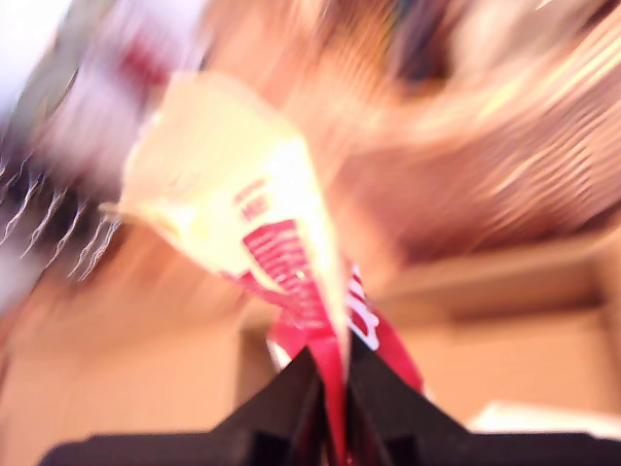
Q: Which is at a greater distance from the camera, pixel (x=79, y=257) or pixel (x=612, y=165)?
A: pixel (x=79, y=257)
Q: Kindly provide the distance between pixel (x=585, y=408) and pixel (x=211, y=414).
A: around 20.3 cm
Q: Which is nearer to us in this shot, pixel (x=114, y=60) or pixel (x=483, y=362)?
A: pixel (x=483, y=362)
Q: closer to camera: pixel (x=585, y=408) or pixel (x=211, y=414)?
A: pixel (x=585, y=408)
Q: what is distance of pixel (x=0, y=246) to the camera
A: around 46.5 cm
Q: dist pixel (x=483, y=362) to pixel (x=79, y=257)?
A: around 40.4 cm
